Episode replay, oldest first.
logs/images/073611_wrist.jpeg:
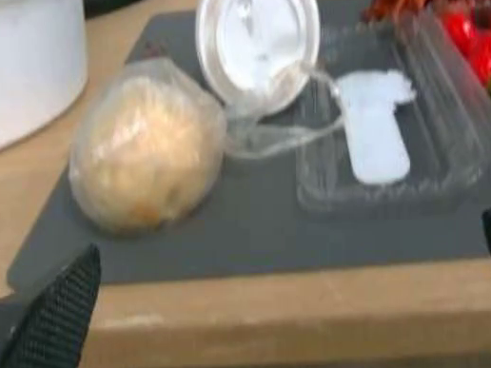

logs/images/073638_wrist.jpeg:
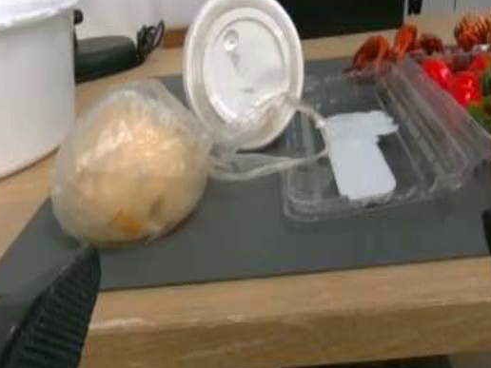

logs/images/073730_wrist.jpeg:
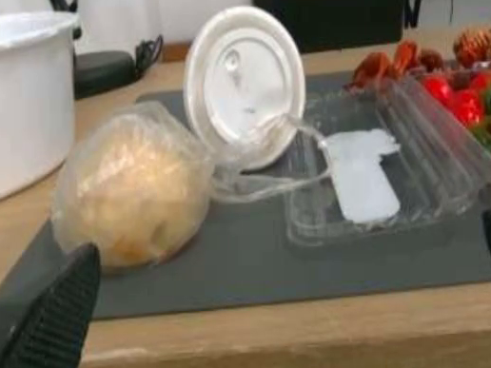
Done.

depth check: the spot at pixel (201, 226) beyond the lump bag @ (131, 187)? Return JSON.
{"result": true}
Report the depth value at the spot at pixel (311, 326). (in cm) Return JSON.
{"result_cm": 20.7}
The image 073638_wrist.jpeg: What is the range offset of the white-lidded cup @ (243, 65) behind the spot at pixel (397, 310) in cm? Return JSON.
{"result_cm": 13.7}
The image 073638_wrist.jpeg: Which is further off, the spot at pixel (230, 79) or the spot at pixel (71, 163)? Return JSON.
{"result": "spot at pixel (230, 79)"}
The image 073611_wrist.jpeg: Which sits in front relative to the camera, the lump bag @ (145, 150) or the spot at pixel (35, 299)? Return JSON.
{"result": "spot at pixel (35, 299)"}
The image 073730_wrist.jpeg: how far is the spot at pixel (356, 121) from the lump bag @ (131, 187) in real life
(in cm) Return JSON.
{"result_cm": 21.8}
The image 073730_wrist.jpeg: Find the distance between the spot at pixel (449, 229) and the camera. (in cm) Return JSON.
{"result_cm": 25.3}
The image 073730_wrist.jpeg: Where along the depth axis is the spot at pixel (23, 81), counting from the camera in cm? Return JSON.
{"result_cm": 35.2}
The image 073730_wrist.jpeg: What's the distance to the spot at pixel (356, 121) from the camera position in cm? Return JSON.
{"result_cm": 39.5}
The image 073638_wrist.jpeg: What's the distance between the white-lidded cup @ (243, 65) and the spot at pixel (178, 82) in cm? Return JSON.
{"result_cm": 24.1}
